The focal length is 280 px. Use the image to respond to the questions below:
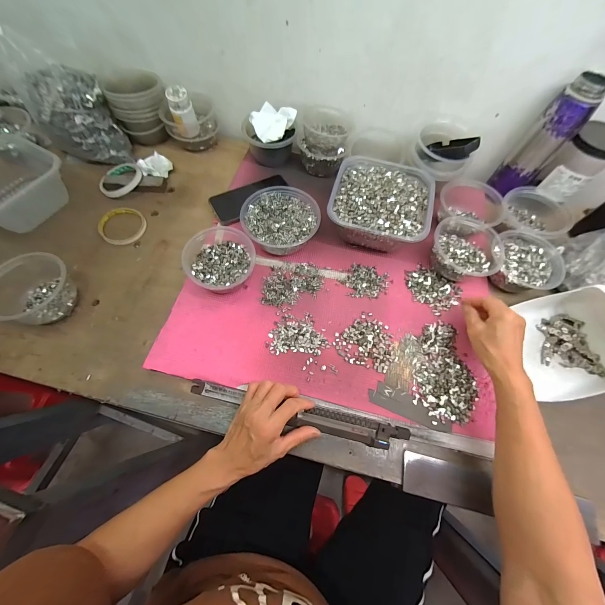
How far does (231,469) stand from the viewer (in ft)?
1.145

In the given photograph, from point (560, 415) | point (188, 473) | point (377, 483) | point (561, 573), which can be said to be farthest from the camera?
point (377, 483)

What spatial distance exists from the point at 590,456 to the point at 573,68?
1.964 ft

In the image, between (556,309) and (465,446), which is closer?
(465,446)

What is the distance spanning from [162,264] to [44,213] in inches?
9.62

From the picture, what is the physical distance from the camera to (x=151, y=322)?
1.507ft

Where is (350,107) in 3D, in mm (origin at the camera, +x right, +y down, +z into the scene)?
(98, -396, 563)

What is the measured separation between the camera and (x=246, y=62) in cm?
52.4

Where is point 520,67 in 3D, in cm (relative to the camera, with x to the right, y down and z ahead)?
(35.6, -38.4, 45.4)

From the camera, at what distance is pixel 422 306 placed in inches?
18.73

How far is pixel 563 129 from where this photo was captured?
45.5 centimetres

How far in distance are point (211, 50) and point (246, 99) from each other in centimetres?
9.3

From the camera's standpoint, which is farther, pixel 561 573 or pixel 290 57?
pixel 290 57

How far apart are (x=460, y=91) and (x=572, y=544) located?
25.51 inches

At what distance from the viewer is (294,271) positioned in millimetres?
497

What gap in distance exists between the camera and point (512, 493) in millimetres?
306

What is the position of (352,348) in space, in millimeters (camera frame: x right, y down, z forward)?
(79, 72, 438)

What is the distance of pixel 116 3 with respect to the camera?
1.781 feet

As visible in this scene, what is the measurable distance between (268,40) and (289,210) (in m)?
0.301

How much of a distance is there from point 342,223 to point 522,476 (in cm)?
39.7

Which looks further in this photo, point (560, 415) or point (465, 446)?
point (560, 415)

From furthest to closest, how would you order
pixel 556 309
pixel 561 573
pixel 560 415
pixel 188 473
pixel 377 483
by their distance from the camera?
1. pixel 377 483
2. pixel 556 309
3. pixel 560 415
4. pixel 188 473
5. pixel 561 573

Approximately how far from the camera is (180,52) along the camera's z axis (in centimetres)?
52.8
